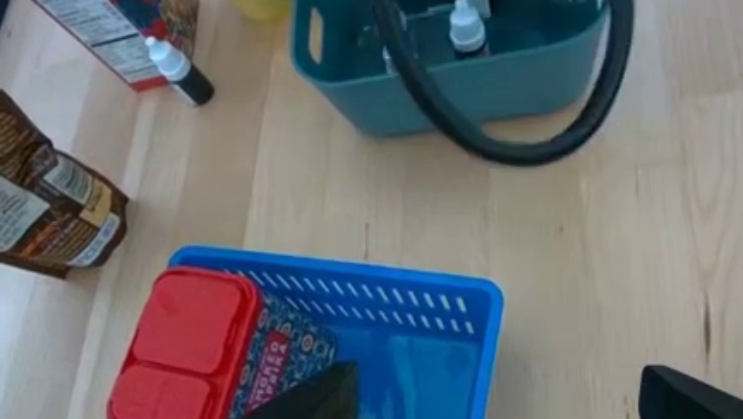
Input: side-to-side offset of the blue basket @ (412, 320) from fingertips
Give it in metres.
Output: left by 0.026 m
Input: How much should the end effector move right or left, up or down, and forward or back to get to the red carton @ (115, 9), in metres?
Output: left by 0.197 m, then up by 0.098 m, then forward by 0.247 m
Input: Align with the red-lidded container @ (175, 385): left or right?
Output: left
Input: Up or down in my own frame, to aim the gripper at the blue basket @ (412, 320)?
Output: down
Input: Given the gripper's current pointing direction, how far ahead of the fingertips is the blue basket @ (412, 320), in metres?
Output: approx. 0.140 m
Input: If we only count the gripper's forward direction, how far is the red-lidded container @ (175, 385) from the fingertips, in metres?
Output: approx. 0.078 m
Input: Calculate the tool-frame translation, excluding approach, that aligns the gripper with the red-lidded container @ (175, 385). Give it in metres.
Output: left by 0.108 m, then down by 0.045 m
